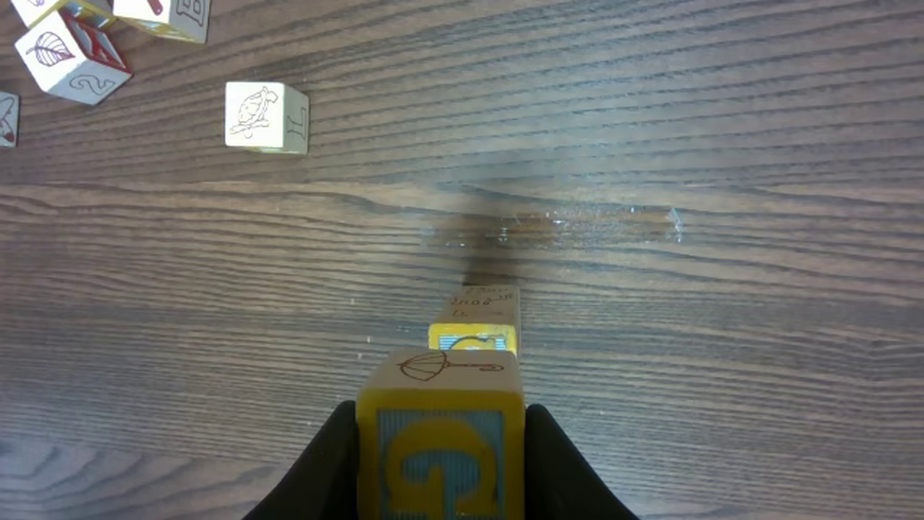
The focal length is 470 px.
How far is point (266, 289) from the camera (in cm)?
26.2
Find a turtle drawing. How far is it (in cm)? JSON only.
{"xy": [251, 113], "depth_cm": 22.3}
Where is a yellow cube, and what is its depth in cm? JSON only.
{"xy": [441, 412], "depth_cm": 8.2}
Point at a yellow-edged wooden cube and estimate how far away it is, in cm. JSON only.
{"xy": [477, 325], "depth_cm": 15.5}
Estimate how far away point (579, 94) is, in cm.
23.1
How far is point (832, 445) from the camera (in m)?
0.229
